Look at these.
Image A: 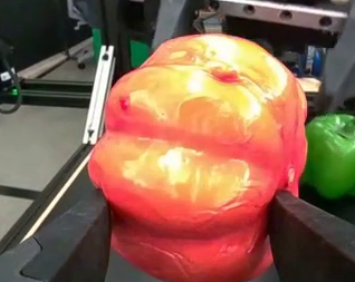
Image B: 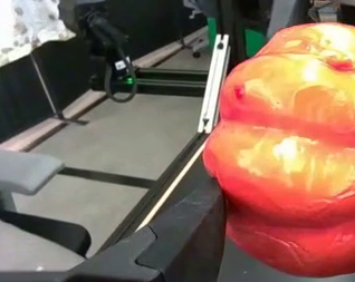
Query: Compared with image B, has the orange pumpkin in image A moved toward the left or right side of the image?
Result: left
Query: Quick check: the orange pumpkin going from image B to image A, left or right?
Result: left
